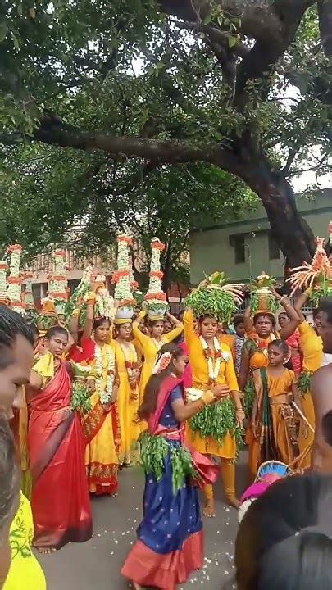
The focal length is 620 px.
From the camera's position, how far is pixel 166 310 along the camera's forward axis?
674 cm

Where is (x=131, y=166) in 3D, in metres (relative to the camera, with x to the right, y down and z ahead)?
(-0.70, -2.60, 12.53)

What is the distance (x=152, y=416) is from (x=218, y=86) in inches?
237

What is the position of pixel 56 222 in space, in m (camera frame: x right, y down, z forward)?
(-2.25, -1.48, 12.64)

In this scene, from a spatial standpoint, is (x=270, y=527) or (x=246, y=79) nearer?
(x=270, y=527)

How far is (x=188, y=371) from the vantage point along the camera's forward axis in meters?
5.45

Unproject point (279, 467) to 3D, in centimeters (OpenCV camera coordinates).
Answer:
(43, 66, 236)

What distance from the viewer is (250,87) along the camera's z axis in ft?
24.3

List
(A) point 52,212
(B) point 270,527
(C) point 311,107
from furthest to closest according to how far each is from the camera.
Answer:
1. (A) point 52,212
2. (C) point 311,107
3. (B) point 270,527

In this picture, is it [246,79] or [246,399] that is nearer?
[246,399]

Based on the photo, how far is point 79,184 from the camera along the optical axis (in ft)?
40.0

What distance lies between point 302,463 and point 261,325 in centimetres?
176

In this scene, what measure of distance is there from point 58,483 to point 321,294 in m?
2.52

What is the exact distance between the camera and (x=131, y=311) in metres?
6.51

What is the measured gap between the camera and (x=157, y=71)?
704cm

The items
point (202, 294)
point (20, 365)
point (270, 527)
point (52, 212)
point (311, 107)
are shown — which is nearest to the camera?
point (270, 527)

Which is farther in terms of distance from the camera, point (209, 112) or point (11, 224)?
point (11, 224)

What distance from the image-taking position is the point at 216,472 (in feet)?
13.1

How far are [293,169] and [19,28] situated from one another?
7.25 m

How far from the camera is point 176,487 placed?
349cm

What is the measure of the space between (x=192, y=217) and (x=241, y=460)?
27.7 ft

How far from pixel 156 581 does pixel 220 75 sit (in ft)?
23.5

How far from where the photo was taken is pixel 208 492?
195 inches
